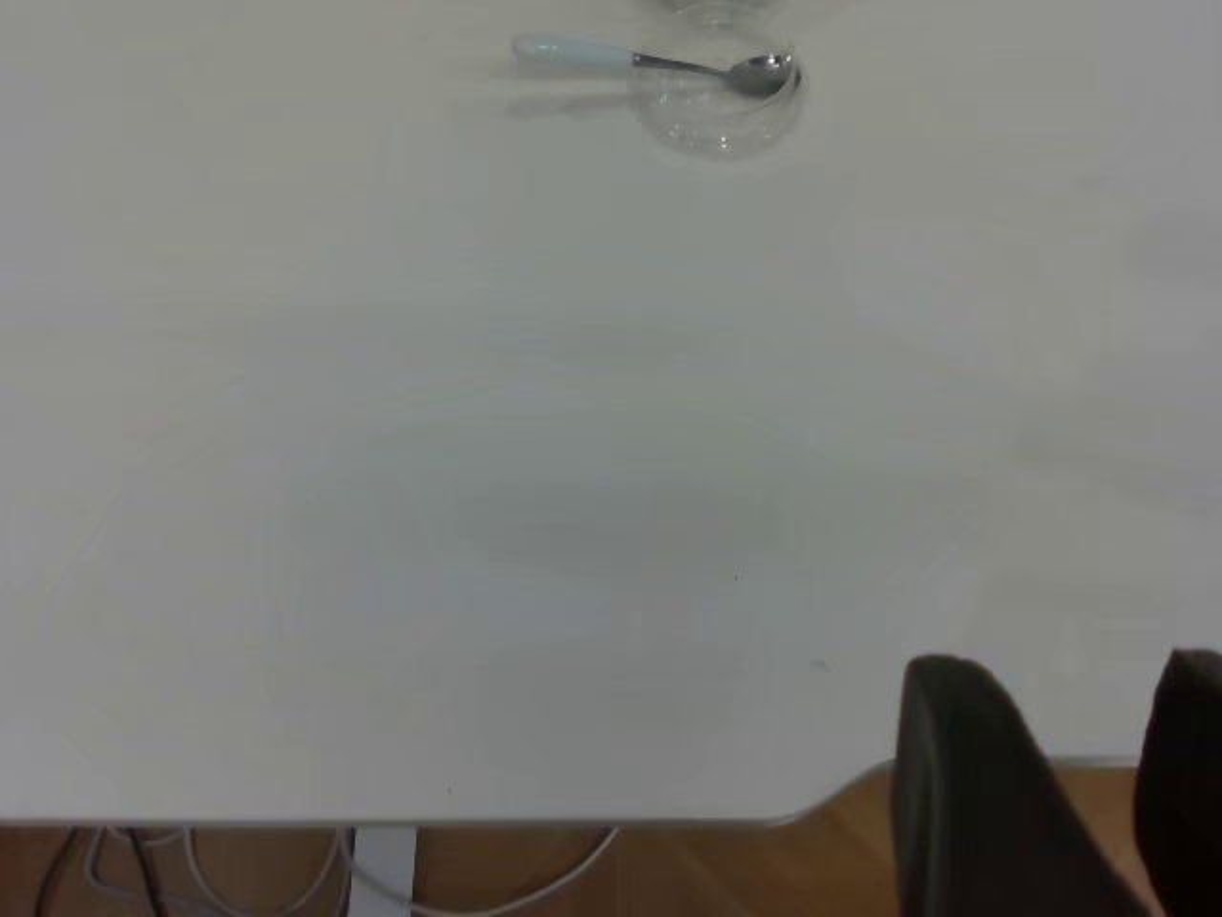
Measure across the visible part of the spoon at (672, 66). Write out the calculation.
Real span: about 14.4 cm
Endpoints: (515, 54), (789, 76)
Span in the image = sqrt((789 - 515)^2 + (76 - 54)^2) = 275 px
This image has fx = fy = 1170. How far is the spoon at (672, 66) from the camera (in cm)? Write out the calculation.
Distance from the camera = focal length * real span / span in the image = 1170 * 14.4 / 275 = 61.3 cm
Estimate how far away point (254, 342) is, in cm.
54.1
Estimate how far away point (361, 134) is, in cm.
59.2
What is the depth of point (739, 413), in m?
0.53
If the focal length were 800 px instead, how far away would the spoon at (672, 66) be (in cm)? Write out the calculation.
Distance from the camera = focal length * real span / span in the image = 800 * 14.4 / 275 = 41.9 cm
